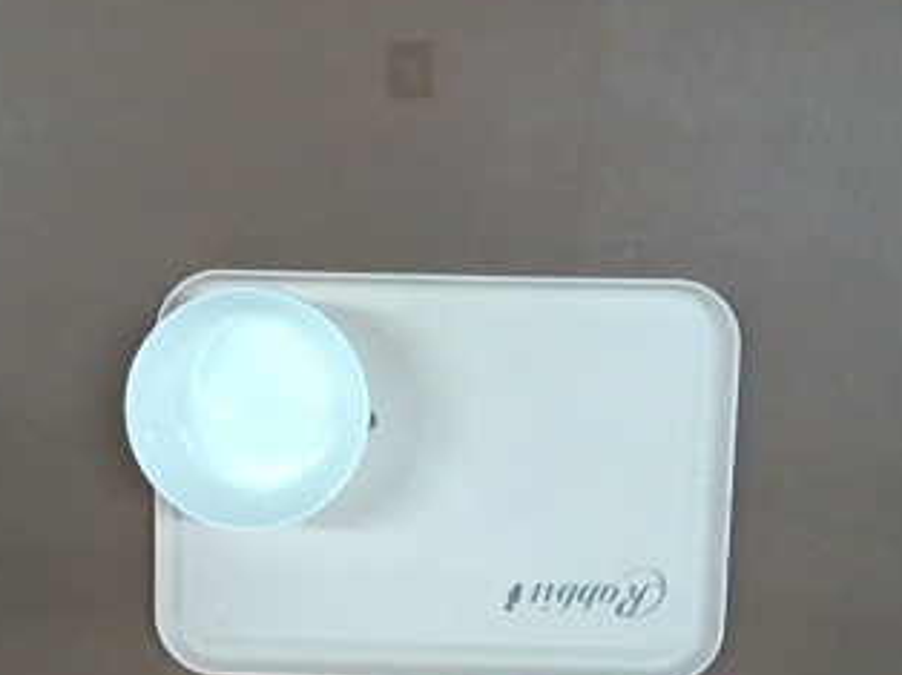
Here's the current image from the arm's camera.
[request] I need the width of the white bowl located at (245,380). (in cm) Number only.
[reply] 12.0
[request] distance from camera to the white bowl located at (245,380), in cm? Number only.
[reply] 58.0
